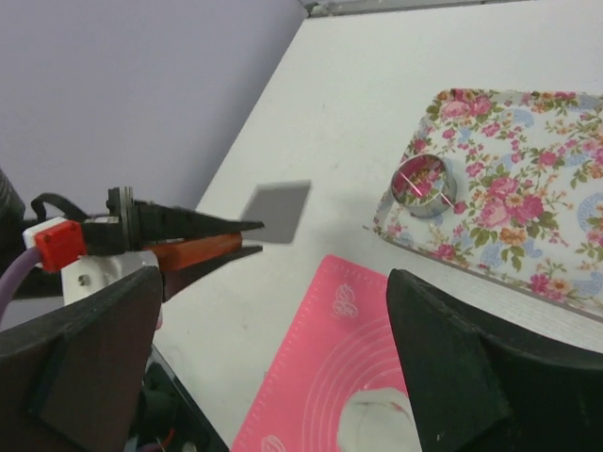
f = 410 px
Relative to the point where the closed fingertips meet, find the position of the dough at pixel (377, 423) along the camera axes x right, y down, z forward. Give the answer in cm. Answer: (10.3, 18.9, 27.5)
